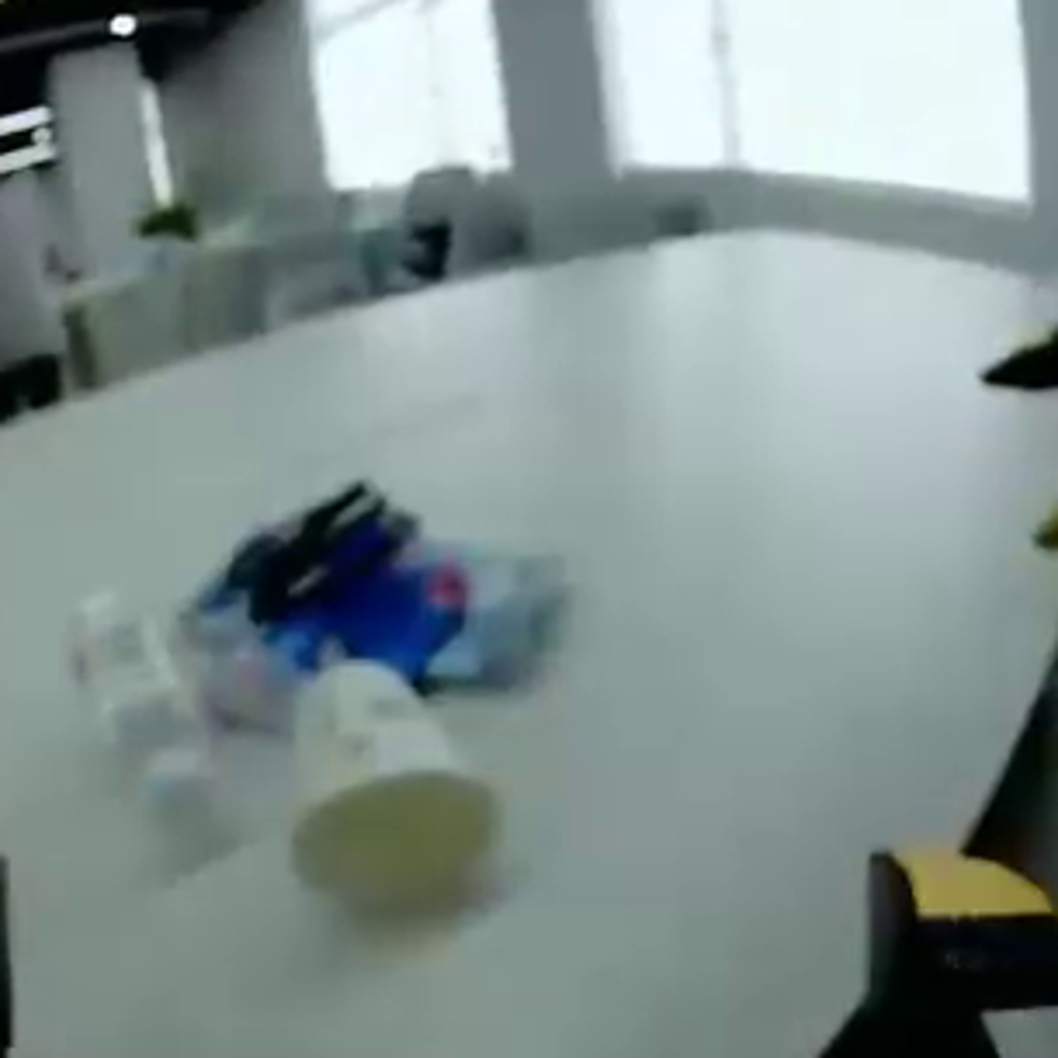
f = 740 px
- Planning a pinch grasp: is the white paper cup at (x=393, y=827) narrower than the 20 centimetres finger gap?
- yes
